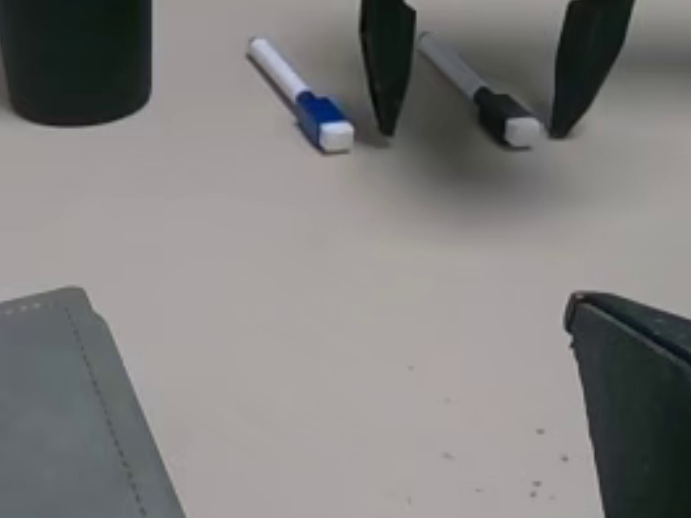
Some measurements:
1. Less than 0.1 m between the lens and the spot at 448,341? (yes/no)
no
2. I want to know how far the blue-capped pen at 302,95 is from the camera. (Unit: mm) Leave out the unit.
422
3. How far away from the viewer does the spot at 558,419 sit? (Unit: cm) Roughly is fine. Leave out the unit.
27
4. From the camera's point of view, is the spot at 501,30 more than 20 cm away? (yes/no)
yes
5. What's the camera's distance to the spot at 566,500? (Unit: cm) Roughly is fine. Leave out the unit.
25
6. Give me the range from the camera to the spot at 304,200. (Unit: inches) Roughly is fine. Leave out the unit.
14
